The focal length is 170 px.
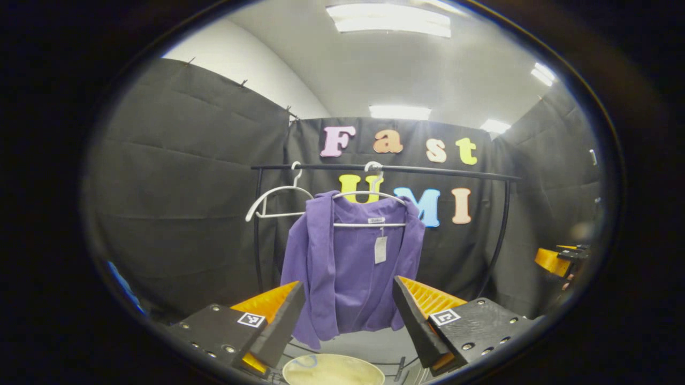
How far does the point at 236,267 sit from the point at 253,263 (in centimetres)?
15.1

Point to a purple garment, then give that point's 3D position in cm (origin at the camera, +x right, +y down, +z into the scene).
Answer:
(348, 262), at (1.4, 22.0, 45.4)

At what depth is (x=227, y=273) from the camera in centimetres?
80.0

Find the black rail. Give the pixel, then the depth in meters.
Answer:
(386, 169), 0.467 meters

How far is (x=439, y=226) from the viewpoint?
1123 millimetres

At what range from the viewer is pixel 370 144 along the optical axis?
1382 millimetres

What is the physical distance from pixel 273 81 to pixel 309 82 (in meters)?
1.11

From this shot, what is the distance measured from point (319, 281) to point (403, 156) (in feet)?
4.07

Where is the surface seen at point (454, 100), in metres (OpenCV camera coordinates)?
(2.050, -1.987, 2.173)

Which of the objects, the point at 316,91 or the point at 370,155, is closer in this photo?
the point at 370,155

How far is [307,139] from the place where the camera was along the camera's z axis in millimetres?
1480

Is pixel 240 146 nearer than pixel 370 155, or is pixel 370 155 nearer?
pixel 240 146

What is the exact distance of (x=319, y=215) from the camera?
365mm

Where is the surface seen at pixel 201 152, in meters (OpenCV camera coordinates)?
(-0.847, -0.290, 0.724)

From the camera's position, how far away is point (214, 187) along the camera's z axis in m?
0.83

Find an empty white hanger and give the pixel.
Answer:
(272, 200)

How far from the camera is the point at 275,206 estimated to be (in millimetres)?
1271

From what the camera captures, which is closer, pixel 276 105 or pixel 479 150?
pixel 479 150

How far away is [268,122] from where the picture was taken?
50.79 inches

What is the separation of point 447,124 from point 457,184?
2.198 ft
